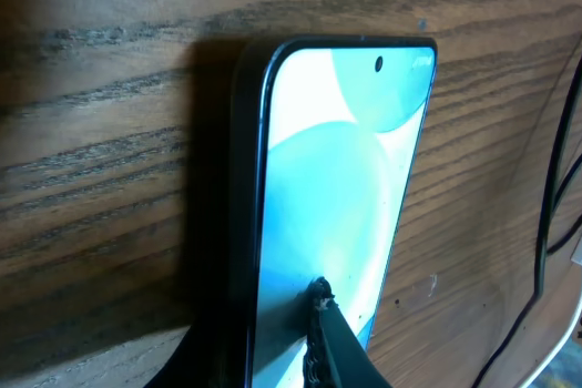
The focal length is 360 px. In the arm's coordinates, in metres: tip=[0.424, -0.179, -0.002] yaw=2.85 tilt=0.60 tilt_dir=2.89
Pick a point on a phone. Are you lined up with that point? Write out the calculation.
Phone: at (333, 90)
Spot straight below the gripper: (249, 316)
Offset right in the image ~ 0.017 m
Offset up in the image ~ 0.057 m
Image right, in the arm's axes = (cos(yaw), sin(yaw)) = (cos(2.85), sin(2.85)) = (-0.958, 0.287)
Image up, in the arm's axes = (-sin(yaw), cos(yaw)) = (-0.287, -0.958)
Move = offset right * image right + offset up * image up = 0.017 * (-0.958, 0.287) + 0.057 * (-0.287, -0.958) = (-0.033, -0.050) m
New position = tip + move = (0.424, -0.179) + (-0.033, -0.050) = (0.391, -0.229) m
Length of the move = sqrt((-0.033)**2 + (-0.050)**2) = 0.060 m
Lined up (within 0.02 m)? 0.060 >= 0.02, so no
